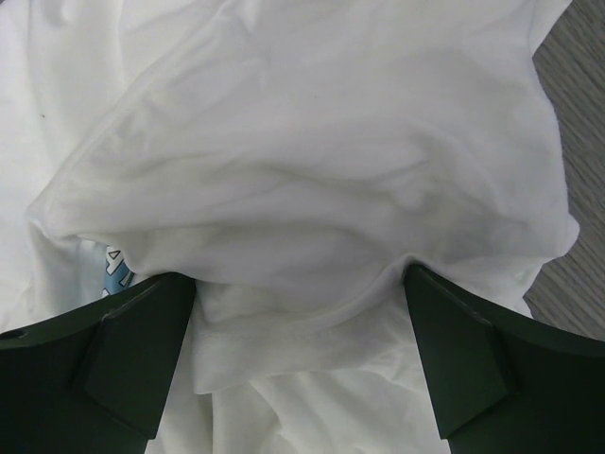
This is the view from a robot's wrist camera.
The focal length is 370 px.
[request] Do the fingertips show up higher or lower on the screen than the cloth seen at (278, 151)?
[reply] Lower.
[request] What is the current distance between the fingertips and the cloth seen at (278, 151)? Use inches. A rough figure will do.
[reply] Approximately 2 inches.
